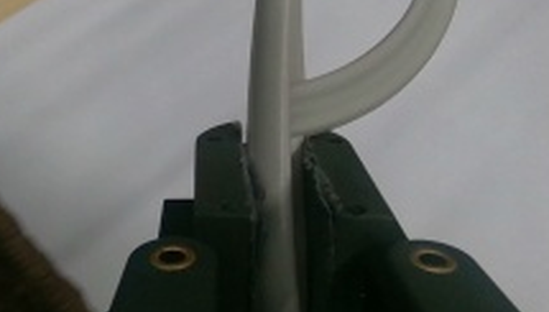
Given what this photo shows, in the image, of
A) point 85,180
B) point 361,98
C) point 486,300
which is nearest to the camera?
point 486,300

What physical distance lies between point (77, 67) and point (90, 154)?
0.069 meters

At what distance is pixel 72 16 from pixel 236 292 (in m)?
0.351

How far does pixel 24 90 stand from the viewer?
13.75 inches

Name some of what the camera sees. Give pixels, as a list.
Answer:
- hanger [279,85]

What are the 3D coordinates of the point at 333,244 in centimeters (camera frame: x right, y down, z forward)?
(0.8, 1.3, 8.1)

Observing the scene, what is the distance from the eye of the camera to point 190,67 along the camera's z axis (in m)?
0.369

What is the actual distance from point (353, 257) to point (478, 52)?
346 mm

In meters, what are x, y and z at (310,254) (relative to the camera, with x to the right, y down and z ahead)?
(0.005, 0.016, 0.090)

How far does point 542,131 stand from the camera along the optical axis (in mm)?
364

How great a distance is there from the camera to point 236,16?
392mm

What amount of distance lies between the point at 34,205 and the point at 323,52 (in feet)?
0.692

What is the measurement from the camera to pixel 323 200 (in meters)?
0.086

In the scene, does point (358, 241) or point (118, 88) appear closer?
point (358, 241)

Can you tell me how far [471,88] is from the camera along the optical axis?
0.376 m

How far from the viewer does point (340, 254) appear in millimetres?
81

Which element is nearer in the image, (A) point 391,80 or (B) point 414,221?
(A) point 391,80

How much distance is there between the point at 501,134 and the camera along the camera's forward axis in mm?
361
